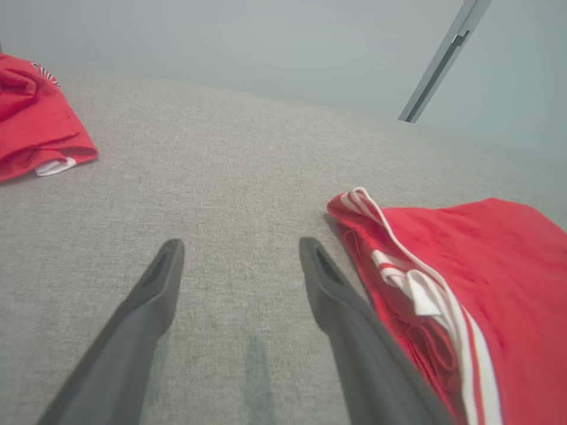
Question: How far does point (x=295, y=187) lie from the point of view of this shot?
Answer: 23.3 centimeters

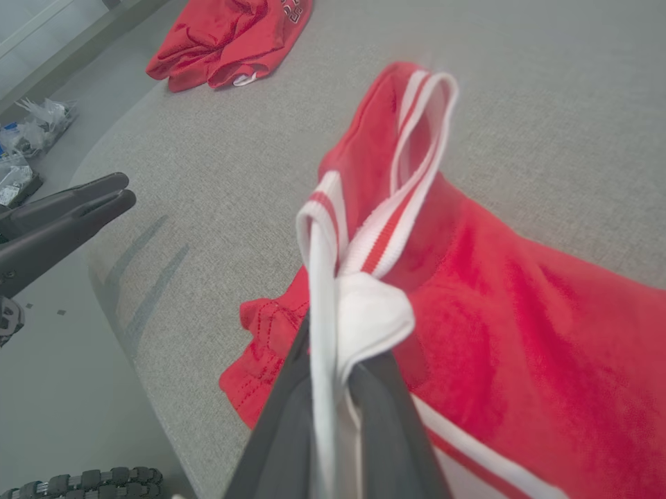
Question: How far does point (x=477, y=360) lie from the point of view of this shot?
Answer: 11.9 centimeters

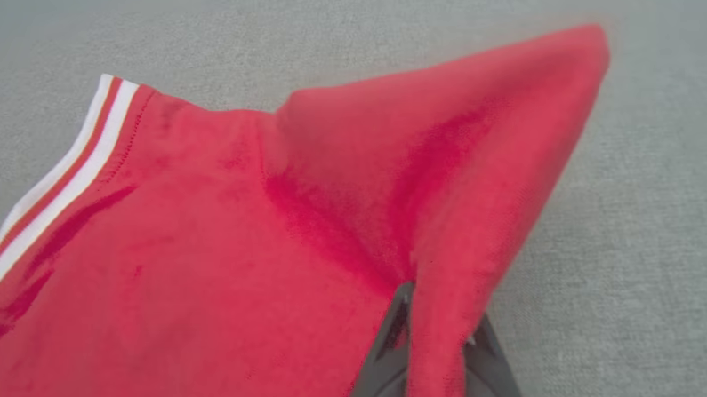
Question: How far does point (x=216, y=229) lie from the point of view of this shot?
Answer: 17.2 centimeters

